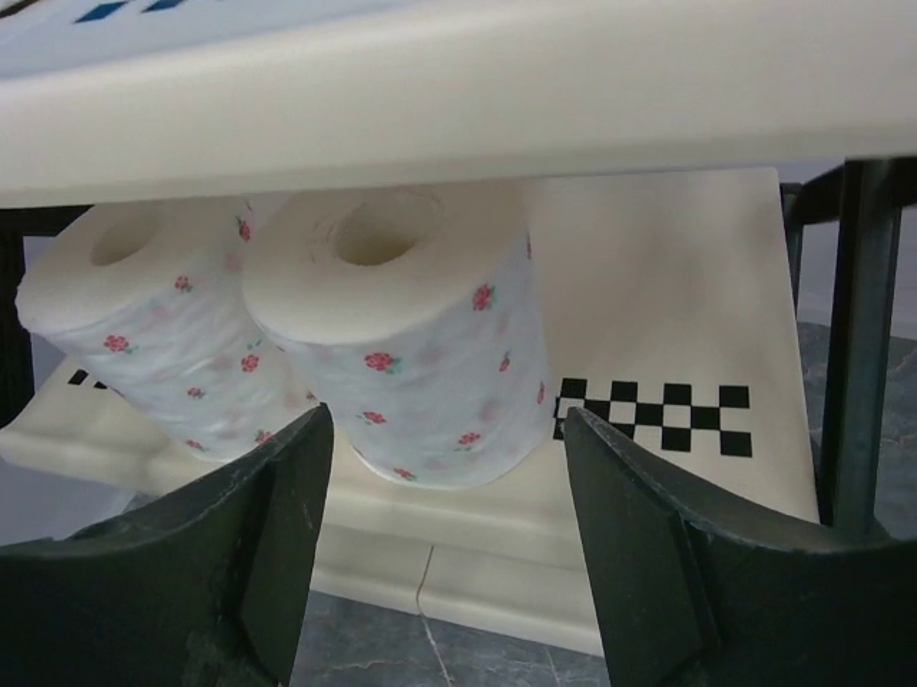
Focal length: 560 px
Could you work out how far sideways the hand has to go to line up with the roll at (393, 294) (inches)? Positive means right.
-0.7
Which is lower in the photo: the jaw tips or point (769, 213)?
the jaw tips
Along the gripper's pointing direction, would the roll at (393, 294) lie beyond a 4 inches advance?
no
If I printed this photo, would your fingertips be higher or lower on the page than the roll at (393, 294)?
lower
